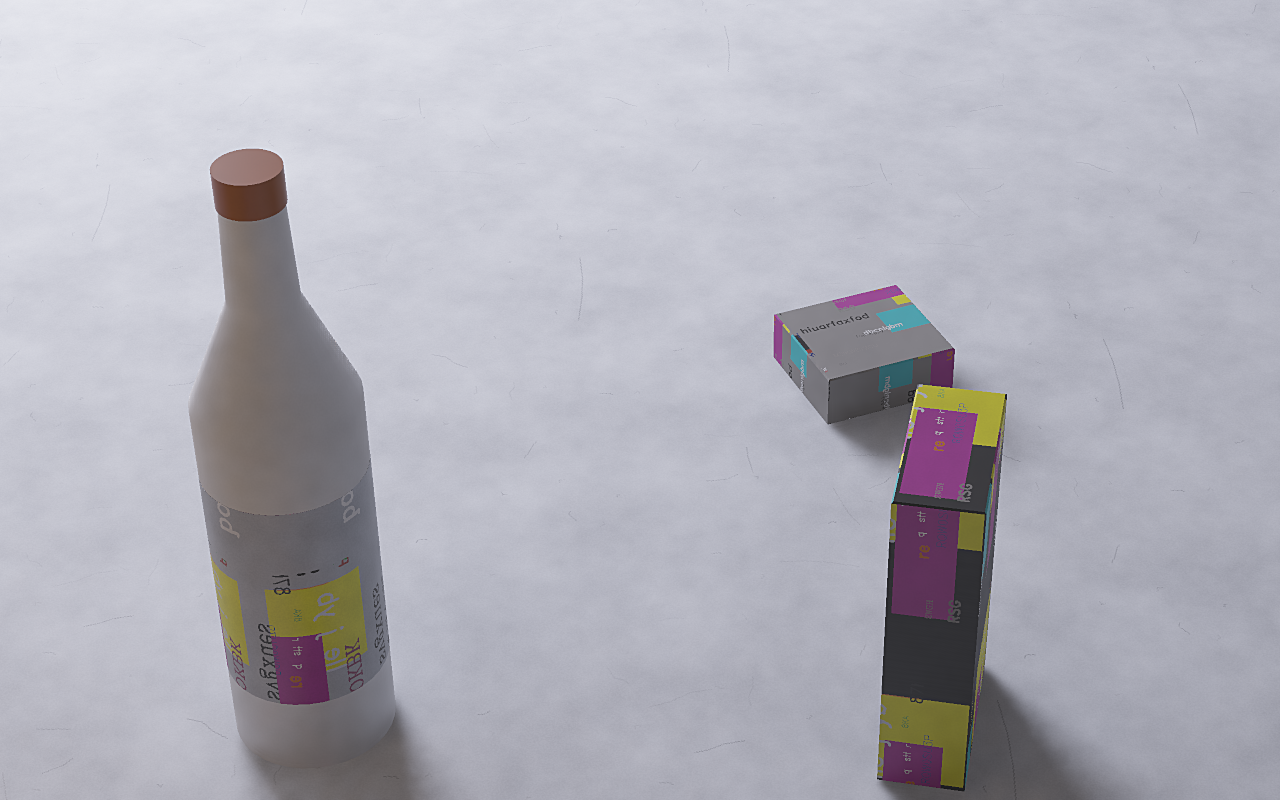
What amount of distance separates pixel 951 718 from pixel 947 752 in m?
0.021

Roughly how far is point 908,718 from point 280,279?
0.343 meters

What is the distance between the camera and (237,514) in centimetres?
107.6

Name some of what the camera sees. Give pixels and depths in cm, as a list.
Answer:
- box (861,353): 137.3 cm

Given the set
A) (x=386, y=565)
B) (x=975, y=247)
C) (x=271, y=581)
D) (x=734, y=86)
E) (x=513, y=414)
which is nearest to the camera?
(x=271, y=581)

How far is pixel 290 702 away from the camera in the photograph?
113.5 cm

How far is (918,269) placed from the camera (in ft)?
4.914

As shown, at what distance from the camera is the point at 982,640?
3.763 ft

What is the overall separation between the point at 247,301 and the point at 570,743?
0.276 metres

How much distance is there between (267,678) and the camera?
112.9 centimetres

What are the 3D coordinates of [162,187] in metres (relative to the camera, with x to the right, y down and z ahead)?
(-0.306, -0.136, 1.593)

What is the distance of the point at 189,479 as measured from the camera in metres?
1.341

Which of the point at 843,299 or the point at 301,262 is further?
the point at 301,262

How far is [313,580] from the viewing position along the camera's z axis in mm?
1096

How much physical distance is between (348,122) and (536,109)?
0.126m

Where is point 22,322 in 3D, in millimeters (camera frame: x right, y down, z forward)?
(-365, -46, 1469)

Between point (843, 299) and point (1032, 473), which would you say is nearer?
point (1032, 473)

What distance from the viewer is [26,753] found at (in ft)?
3.840
